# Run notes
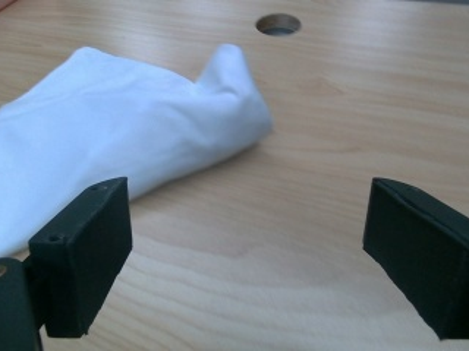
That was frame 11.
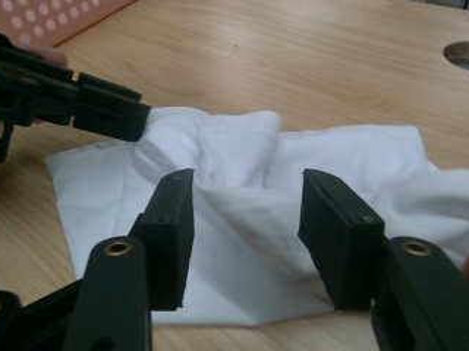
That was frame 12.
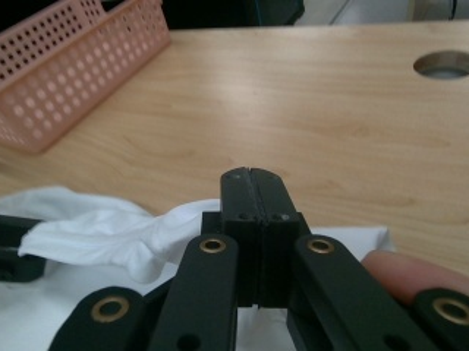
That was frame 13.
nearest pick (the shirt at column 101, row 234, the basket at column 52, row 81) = shirt
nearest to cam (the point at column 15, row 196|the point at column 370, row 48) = point at column 15, row 196
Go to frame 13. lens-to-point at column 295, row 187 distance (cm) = 23.2
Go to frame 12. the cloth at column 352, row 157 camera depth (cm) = 18.5
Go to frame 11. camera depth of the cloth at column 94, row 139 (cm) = 21.0
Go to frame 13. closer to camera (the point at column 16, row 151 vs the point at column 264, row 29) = point at column 16, row 151
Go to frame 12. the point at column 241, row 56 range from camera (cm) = 29.9
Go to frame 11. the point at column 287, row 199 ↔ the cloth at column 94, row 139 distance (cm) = 13.6
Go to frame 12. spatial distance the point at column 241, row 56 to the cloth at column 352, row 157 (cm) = 16.5
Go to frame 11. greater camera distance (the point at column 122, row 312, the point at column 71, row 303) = point at column 122, row 312
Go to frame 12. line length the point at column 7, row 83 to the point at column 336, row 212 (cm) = 13.4
